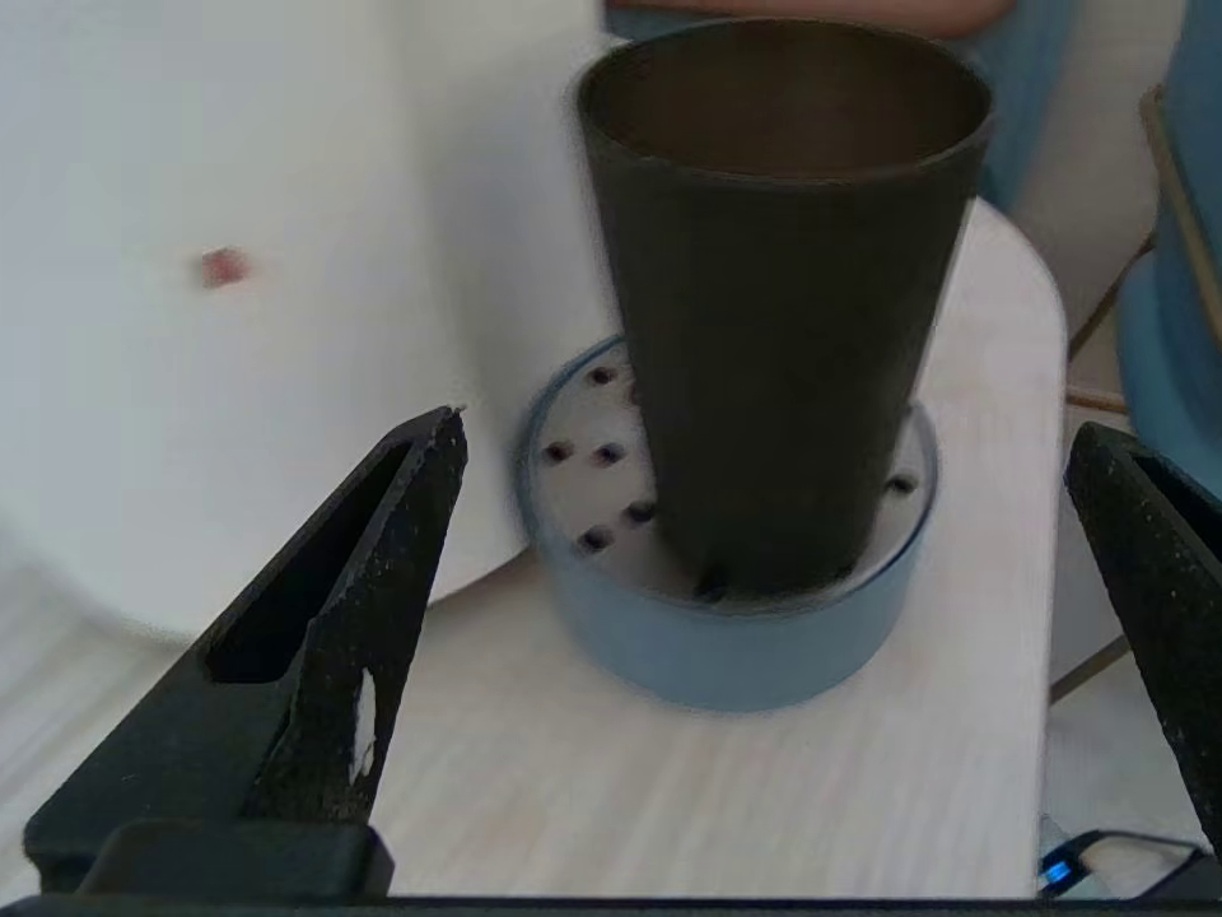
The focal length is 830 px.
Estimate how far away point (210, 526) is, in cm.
22.0
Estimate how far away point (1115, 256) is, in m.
1.15
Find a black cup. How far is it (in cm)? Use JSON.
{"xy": [784, 131], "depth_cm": 19.1}
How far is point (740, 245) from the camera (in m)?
0.14
